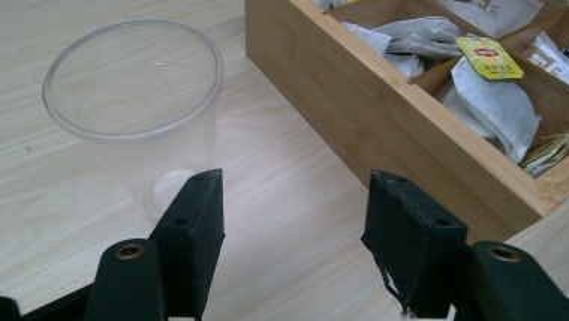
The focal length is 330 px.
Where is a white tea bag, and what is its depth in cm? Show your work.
Location: (494, 99)
Opposite edges: (460, 60), (531, 141)
Apparent size = √((531 − 460)² + (141 − 60)²) = 108 px
True size ≈ 5.4 cm
Distance = focal length × true size / apparent size = 330 × 5.4 / 108 = 16.5 cm
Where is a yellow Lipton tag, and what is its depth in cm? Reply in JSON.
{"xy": [493, 63], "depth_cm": 16.8}
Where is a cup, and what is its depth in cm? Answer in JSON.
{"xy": [131, 87], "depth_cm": 16.5}
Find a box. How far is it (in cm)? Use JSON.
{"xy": [372, 108], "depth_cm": 17.8}
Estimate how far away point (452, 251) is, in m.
0.073
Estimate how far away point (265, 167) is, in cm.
22.2
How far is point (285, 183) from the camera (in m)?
0.215
